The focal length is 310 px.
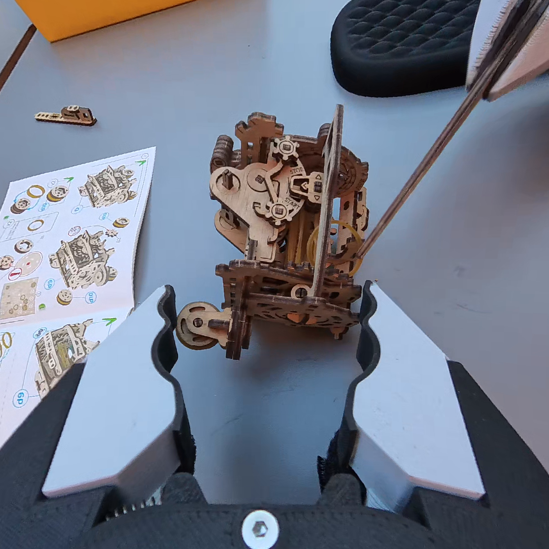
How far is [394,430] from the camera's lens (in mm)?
66

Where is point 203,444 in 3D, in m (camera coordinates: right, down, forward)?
(-0.035, 0.084, 0.143)

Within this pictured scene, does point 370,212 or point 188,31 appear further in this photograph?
point 188,31

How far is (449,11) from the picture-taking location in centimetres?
26.0

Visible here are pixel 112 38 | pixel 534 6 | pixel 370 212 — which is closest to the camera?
pixel 534 6

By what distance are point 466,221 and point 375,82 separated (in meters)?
0.130

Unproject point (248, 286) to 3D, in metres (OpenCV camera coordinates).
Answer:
(-0.010, 0.006, 0.125)

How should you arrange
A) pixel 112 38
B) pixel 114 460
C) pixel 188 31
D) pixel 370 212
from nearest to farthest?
1. pixel 114 460
2. pixel 370 212
3. pixel 188 31
4. pixel 112 38

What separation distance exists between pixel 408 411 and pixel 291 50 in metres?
0.336

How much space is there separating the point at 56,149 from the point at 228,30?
21.1 cm

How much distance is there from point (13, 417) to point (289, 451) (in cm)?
15.7

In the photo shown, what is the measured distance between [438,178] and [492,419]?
16.9 cm

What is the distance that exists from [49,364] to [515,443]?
0.707ft

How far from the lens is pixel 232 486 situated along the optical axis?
13.1 centimetres

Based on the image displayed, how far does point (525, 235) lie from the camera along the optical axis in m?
0.172

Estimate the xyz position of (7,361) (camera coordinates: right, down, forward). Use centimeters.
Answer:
(-16.1, 5.4, 18.2)

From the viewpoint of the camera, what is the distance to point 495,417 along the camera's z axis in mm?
69

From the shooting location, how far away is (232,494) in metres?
0.130

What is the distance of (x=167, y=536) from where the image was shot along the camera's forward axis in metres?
0.044

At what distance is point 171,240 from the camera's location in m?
0.219

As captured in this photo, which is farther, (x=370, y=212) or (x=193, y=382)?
(x=370, y=212)

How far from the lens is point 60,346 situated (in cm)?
18.2
